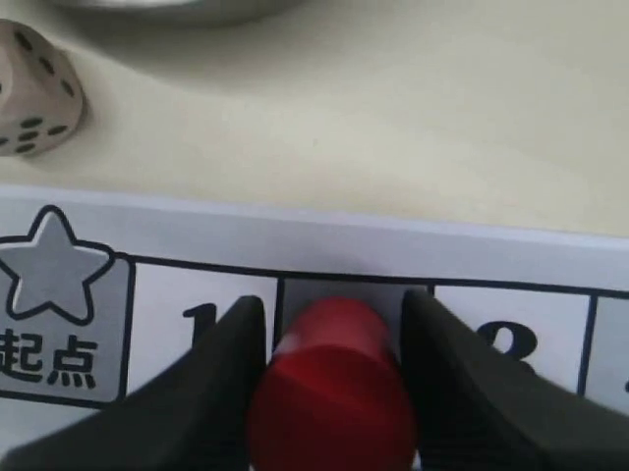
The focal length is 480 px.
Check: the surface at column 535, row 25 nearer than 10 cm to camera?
no
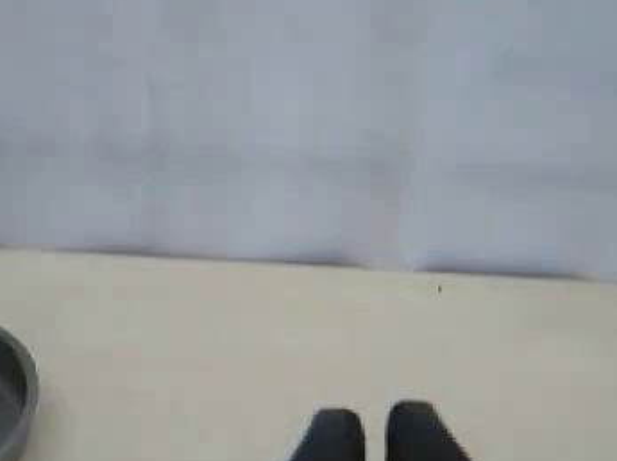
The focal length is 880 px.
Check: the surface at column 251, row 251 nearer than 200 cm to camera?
yes
